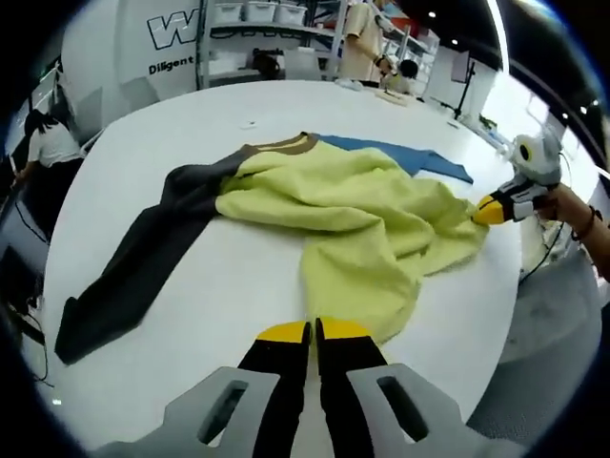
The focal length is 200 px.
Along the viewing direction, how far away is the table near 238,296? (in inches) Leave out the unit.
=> 6.2
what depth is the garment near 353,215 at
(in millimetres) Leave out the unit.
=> 175
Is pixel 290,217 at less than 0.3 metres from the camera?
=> yes
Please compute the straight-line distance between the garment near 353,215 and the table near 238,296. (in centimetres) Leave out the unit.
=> 12.1
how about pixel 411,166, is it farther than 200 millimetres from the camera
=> yes
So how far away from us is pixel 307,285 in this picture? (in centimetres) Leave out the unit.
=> 16.4
